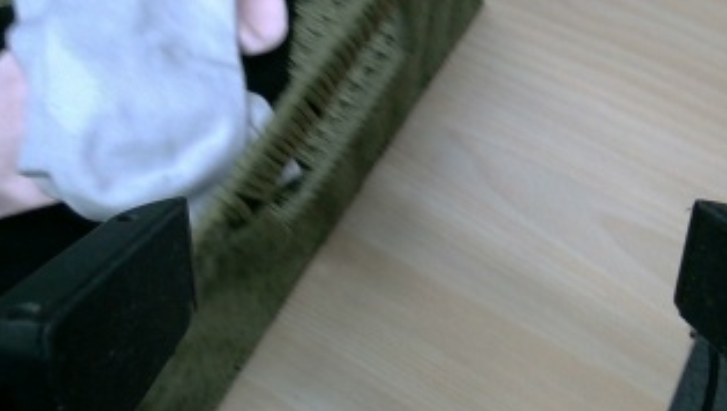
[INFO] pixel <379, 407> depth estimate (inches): 8.9
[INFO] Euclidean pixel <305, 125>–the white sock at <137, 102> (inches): 4.8
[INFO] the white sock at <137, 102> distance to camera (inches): 8.9
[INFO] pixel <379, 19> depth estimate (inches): 5.8
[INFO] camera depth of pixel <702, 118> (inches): 9.6
